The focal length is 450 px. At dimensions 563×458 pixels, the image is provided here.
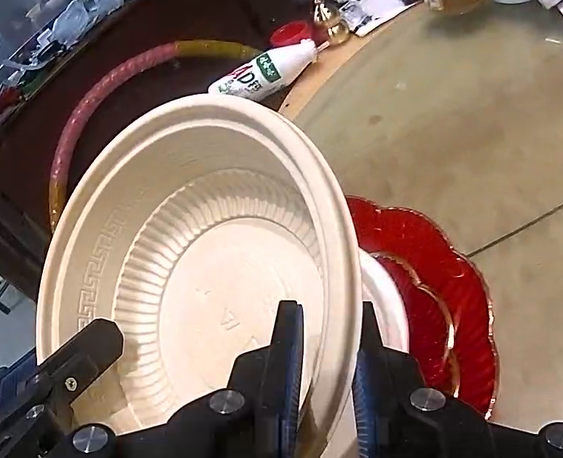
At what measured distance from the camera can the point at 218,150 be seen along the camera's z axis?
16.8cm

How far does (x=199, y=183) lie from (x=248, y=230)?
0.092ft

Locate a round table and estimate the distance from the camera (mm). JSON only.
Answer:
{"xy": [491, 149], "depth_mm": 332}

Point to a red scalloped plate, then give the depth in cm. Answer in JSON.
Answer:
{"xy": [426, 273], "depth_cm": 22.3}

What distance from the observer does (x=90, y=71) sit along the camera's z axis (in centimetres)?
104.7

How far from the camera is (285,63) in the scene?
51.6 cm

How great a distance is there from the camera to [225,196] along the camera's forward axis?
0.593 ft

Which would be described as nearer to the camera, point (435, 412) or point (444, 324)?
point (435, 412)

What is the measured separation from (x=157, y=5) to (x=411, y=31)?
0.89 m

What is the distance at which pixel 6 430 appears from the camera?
0.355ft

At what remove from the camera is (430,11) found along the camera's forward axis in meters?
0.50

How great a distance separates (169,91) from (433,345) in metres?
1.11

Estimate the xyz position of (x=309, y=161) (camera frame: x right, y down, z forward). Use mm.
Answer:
(8, -19, 123)

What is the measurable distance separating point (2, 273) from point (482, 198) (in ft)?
3.98

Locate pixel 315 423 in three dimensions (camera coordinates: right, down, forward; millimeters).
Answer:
(7, 46, 98)

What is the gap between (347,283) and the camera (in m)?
0.10

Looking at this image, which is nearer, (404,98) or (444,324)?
(444,324)

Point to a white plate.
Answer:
(386, 303)

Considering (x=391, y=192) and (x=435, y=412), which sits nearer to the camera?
(x=435, y=412)

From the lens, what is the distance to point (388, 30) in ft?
1.67

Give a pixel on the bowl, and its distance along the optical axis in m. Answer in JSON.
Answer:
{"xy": [200, 266], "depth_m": 0.188}
